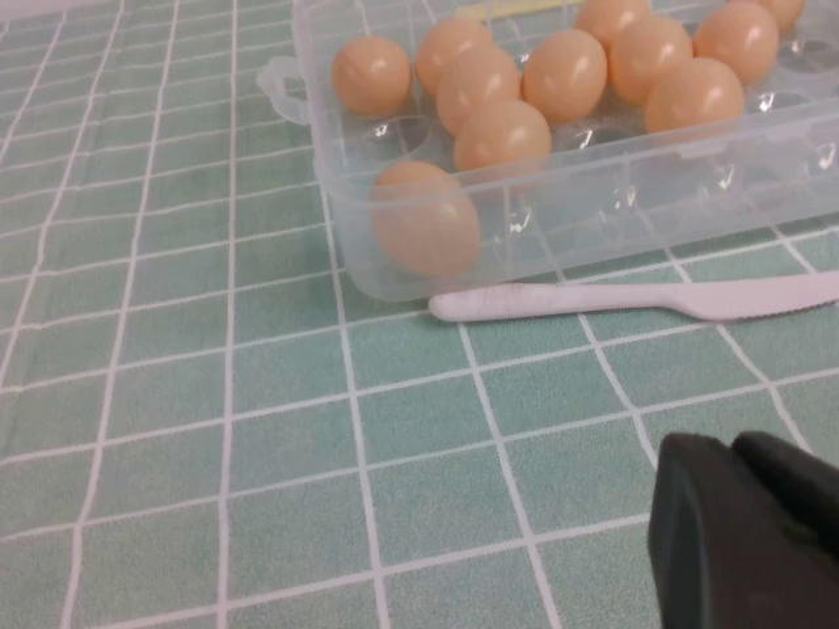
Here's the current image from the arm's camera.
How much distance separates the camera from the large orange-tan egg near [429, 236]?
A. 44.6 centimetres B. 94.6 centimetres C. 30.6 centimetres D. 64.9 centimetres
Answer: C
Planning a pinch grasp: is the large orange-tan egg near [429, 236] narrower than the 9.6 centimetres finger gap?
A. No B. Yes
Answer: B
